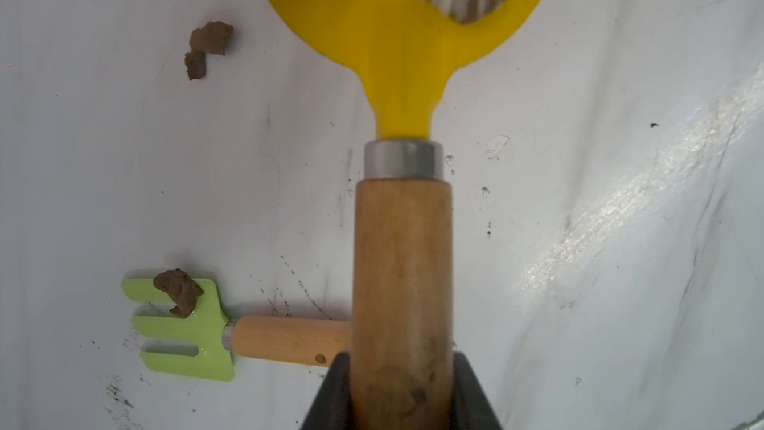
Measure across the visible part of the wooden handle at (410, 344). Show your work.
Actual span ≈ 2.1 cm
Opposite edges: (348, 343), (452, 345)
Span in the image = √((452 − 348)² + (345 − 343)²) = 104 px
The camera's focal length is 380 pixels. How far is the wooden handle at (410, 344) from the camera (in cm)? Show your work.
Depth = focal length × actual span ÷ span in the image = 380 × 2.1 ÷ 104 = 7.7 cm
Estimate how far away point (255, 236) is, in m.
0.239
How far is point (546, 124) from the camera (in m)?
0.183
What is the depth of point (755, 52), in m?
0.157
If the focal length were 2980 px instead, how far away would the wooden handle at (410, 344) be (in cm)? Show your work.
Depth = focal length × actual span ÷ span in the image = 2980 × 2.1 ÷ 104 = 60.2 cm
